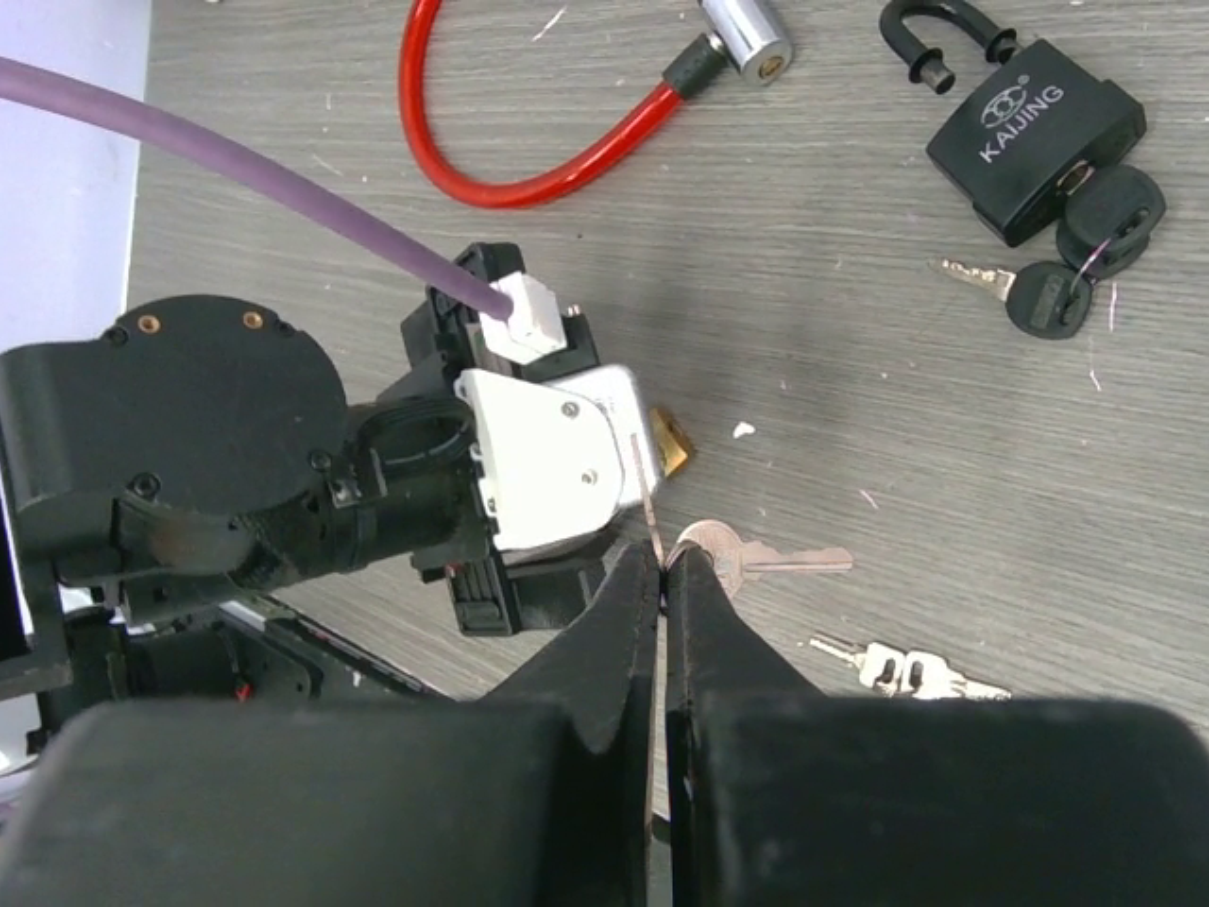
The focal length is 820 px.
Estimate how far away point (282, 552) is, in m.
0.245
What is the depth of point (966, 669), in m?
0.316
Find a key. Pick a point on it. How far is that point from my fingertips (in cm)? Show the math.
Where the fingertips would meet: pixel (661, 563), depth ~ 14.9 cm
Key: pixel (1113, 212), depth ~ 26.6 cm
Forward = object depth - fingertip depth = 26.6 - 14.9 = 11.7 cm
Right of the fingertips ~ 14.6 cm
Down from the fingertips ~ -10.0 cm
Total distance = sqrt(forward**2 + right**2 + down**2) = sqrt(11.7**2 + 14.6**2 + (-10.0)**2) = 21.2 cm
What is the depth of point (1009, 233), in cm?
28.6
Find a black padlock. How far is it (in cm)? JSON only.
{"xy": [1045, 123], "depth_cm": 27.2}
